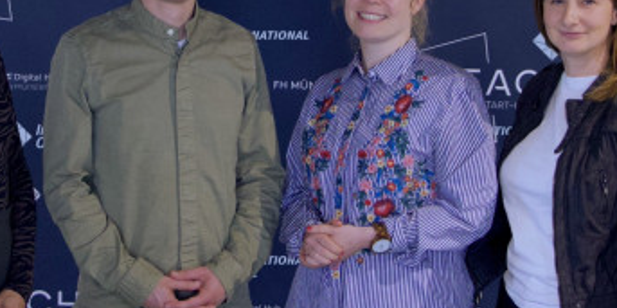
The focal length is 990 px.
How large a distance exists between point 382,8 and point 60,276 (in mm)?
2190

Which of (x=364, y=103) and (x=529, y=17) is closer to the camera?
(x=364, y=103)

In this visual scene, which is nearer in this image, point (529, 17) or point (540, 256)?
point (540, 256)

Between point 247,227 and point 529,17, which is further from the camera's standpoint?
point 529,17

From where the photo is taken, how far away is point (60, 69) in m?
2.05

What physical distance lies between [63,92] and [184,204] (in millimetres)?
345

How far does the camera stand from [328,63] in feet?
12.4

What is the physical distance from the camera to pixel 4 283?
6.65 feet

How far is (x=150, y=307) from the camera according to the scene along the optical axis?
1981 millimetres

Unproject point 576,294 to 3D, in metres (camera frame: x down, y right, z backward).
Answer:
(0.26, 0.50, -1.92)

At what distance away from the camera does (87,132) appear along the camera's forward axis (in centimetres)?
202

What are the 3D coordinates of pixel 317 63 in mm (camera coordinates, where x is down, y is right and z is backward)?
(-344, 32, -3774)

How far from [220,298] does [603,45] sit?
0.93m

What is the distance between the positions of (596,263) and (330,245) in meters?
0.50

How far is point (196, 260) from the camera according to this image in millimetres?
2048

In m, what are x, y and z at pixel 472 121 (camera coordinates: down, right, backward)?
(-0.07, 0.33, -2.02)

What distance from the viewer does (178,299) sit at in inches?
78.8

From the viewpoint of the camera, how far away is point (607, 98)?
1945mm

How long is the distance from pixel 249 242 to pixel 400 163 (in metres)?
0.37

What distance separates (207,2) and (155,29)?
64.2 inches

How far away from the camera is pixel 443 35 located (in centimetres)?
380
